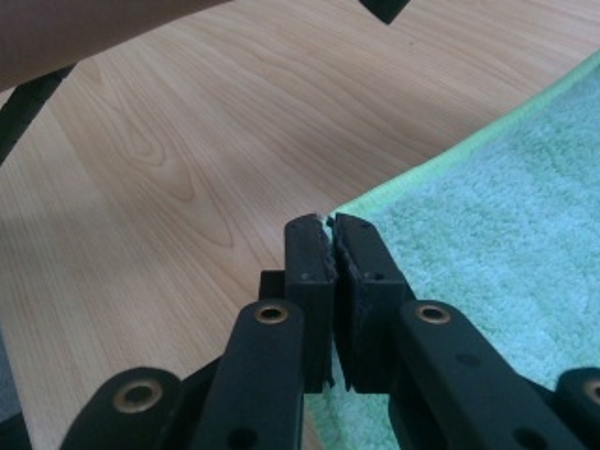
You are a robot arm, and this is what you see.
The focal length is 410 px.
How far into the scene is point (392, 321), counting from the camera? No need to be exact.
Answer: 3in
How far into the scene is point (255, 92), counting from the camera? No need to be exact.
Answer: 11in
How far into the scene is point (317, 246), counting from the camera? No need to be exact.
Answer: 4in
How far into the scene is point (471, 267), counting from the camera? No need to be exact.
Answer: 7in
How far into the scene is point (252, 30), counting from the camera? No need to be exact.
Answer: 13in
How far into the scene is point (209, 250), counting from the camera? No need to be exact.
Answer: 8in
